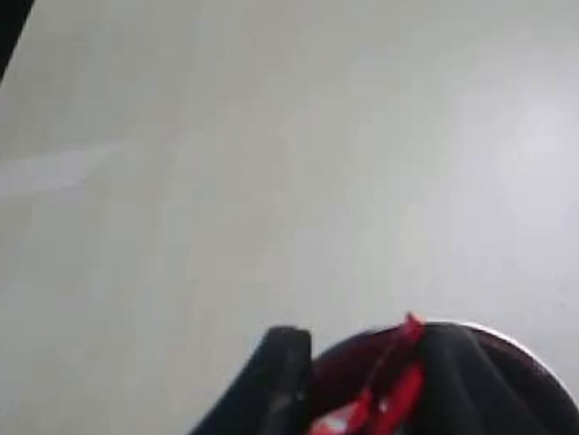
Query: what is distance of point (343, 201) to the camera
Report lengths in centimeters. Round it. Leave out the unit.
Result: 28
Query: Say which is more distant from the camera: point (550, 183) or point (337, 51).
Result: point (337, 51)
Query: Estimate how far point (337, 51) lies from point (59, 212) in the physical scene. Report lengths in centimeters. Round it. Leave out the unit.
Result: 13
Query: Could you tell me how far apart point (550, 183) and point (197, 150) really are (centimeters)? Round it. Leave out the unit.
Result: 14
